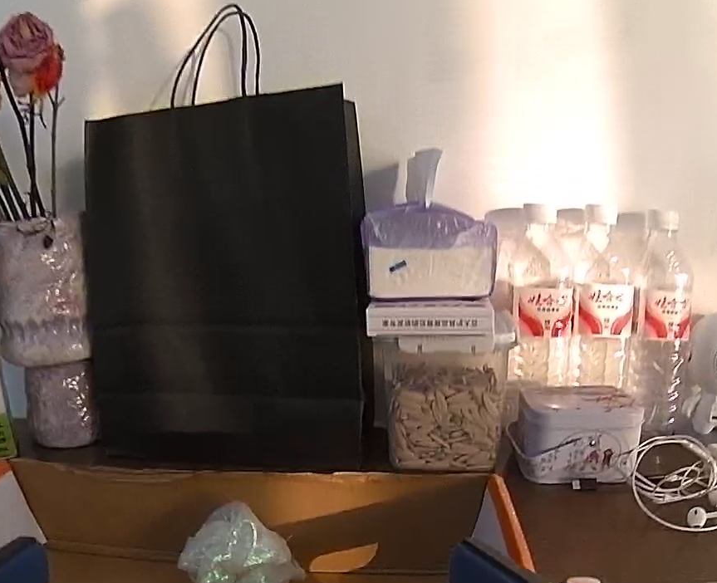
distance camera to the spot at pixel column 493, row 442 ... 0.510 meters
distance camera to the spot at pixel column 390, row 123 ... 0.600 meters
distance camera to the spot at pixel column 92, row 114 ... 0.631 meters
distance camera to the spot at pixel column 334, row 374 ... 0.518 meters
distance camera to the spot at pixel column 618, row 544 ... 0.384 meters
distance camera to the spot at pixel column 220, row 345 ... 0.534 meters
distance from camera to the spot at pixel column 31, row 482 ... 0.368 meters
